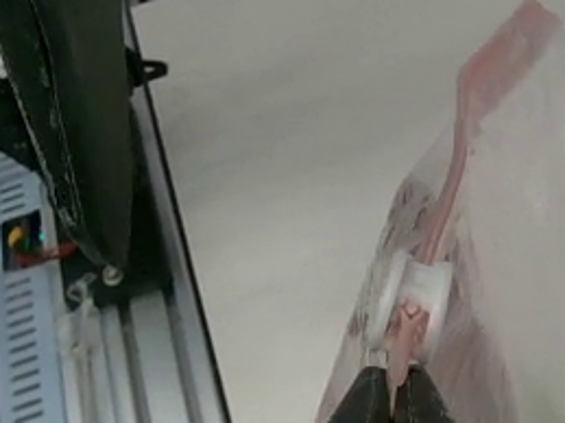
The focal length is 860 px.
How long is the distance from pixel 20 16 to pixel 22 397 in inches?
18.45

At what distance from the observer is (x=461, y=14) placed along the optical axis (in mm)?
709

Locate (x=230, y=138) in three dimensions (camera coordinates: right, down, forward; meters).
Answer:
(-0.037, -0.054, 0.666)

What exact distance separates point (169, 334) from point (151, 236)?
81 mm

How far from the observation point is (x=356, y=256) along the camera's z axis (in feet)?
1.852

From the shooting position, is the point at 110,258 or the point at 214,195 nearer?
the point at 110,258

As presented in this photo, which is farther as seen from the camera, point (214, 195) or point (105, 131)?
point (214, 195)

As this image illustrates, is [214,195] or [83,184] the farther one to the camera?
[214,195]

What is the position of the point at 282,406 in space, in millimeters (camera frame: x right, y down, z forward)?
(1, 115, 502)

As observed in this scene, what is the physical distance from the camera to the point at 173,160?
66.3 centimetres

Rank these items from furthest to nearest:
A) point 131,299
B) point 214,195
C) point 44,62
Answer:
point 214,195
point 131,299
point 44,62

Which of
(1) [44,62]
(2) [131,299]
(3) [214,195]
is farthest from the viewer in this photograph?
(3) [214,195]

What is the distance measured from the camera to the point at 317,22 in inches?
29.07

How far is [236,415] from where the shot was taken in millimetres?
504

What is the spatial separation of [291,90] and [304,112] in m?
0.028

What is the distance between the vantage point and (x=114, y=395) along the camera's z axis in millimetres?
530

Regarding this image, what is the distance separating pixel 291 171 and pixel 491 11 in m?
0.222

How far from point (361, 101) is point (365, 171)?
0.075 metres

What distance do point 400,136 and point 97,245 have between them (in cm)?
52.0

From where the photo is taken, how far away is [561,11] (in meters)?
0.685

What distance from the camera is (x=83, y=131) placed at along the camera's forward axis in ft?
0.403

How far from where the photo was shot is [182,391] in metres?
0.524

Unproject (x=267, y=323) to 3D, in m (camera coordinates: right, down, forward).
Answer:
(-0.009, 0.071, 0.544)
